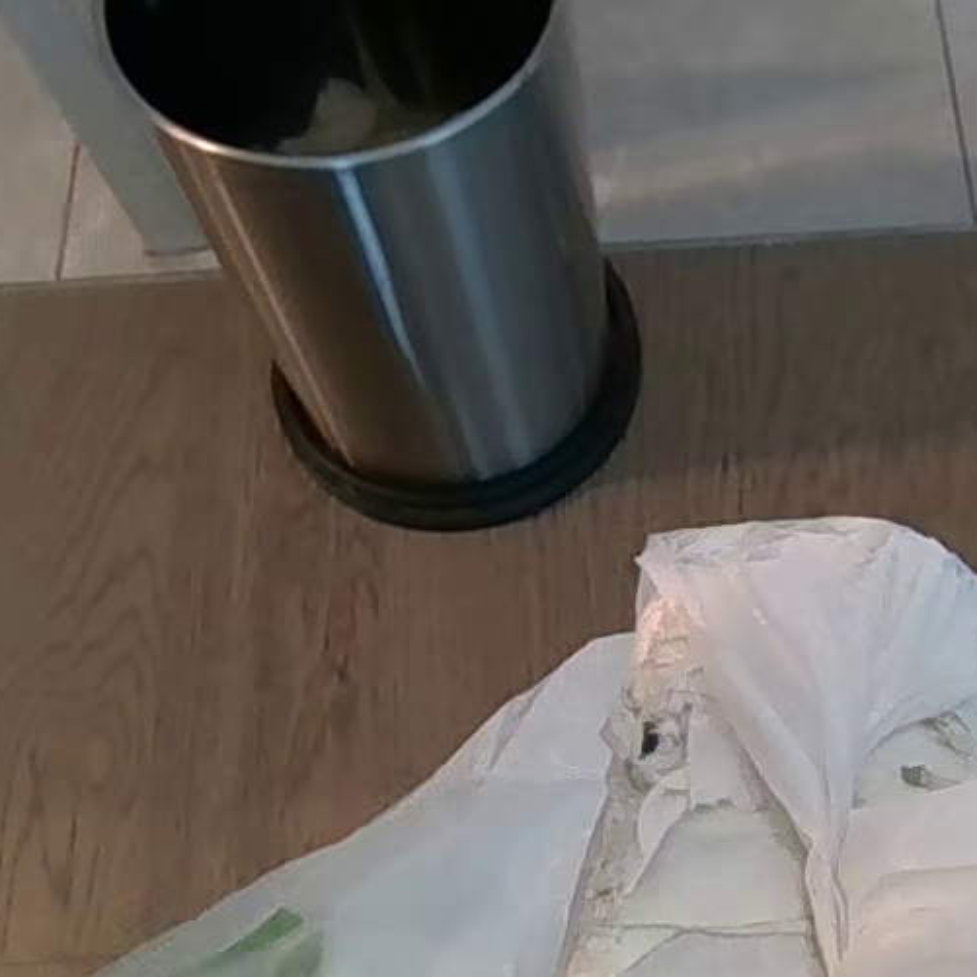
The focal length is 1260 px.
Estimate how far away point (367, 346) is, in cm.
59.9
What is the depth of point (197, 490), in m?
0.77
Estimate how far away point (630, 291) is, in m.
0.81
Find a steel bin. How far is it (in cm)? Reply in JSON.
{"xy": [365, 205], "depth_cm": 50.7}
